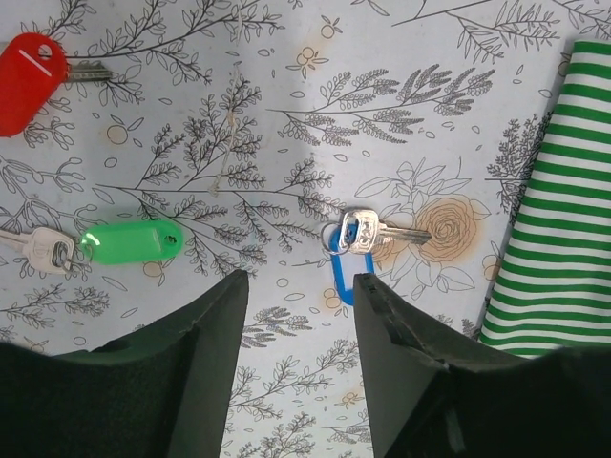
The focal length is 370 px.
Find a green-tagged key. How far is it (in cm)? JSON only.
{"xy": [145, 240], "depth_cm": 18.4}
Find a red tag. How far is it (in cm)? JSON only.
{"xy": [31, 75], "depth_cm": 15.5}
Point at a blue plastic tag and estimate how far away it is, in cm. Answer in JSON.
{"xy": [348, 264], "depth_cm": 20.5}
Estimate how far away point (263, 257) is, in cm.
20.0
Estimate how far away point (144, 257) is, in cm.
18.7
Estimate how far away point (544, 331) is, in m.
0.232
